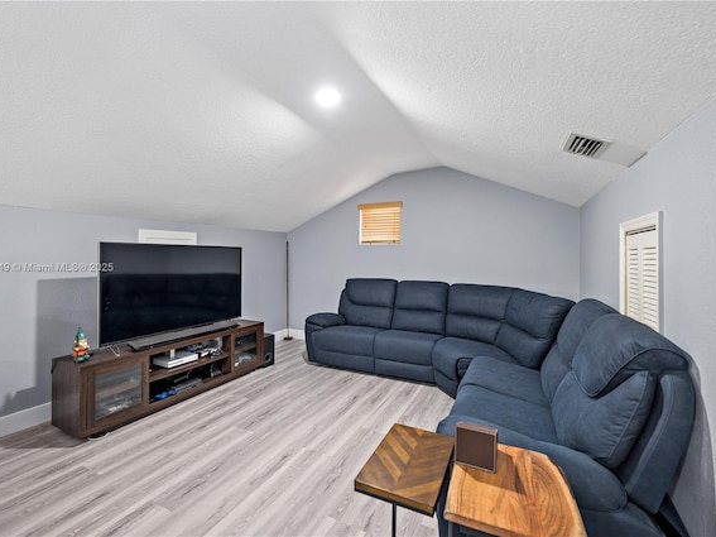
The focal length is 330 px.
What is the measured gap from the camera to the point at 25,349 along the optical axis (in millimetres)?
2567

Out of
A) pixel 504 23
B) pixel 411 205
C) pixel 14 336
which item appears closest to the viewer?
pixel 504 23

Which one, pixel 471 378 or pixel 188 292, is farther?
pixel 188 292

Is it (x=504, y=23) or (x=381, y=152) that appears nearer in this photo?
(x=504, y=23)

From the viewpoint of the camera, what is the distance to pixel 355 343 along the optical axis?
12.7ft

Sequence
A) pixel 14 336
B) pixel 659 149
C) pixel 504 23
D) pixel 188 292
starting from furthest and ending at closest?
pixel 188 292 > pixel 14 336 > pixel 659 149 > pixel 504 23

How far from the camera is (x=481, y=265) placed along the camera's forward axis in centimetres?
438

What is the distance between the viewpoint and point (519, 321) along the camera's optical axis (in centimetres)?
322

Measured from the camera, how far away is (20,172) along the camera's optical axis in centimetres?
222

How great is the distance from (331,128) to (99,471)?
3.13 m

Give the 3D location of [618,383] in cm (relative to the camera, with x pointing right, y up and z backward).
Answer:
(111, -49, -141)

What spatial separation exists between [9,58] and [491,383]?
3372 millimetres

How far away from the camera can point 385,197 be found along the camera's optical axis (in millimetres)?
4964

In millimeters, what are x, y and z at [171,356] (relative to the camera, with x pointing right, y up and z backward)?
(-1759, -833, -3072)

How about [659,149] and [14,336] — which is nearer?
[659,149]

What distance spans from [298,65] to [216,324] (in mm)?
2940

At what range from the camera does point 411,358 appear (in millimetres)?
3591

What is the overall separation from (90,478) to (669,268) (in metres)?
3.43

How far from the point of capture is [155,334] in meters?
3.05

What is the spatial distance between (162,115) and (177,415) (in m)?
2.39

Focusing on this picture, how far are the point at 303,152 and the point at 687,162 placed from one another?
9.45 feet

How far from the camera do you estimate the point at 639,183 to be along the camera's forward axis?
203 centimetres

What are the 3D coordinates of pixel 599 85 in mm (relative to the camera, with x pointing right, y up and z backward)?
(1046, 794, -1426)
